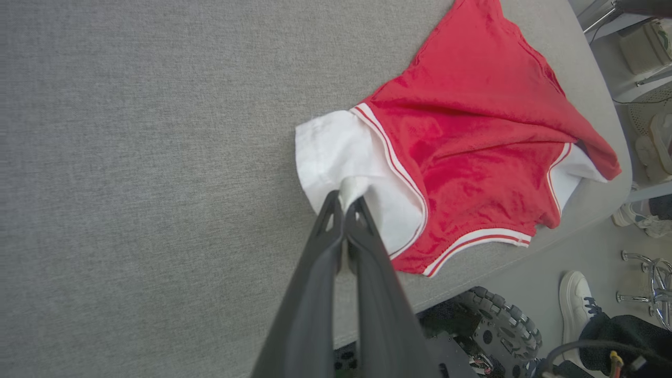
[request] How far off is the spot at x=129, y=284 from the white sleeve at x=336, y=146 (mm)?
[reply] 158 mm
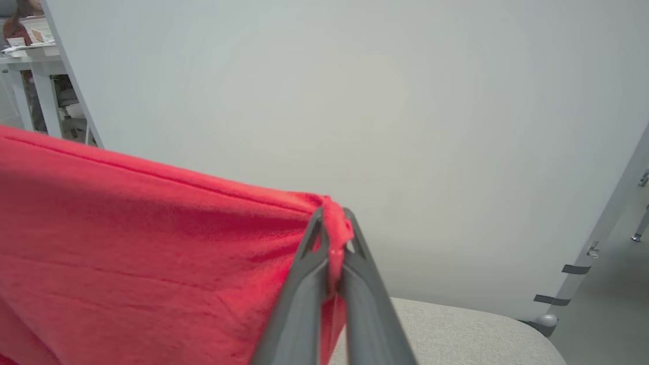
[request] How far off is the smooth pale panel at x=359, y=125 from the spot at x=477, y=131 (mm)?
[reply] 202 mm
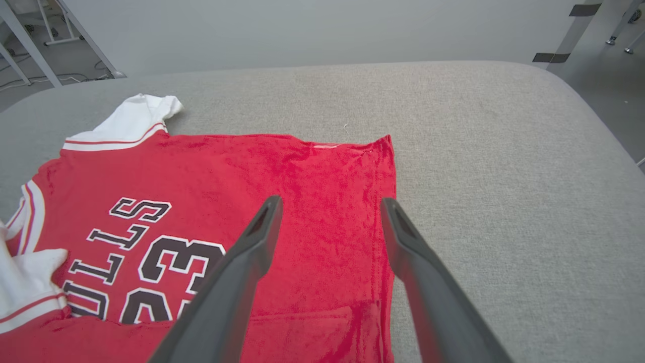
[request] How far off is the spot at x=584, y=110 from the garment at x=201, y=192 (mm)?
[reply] 485 mm
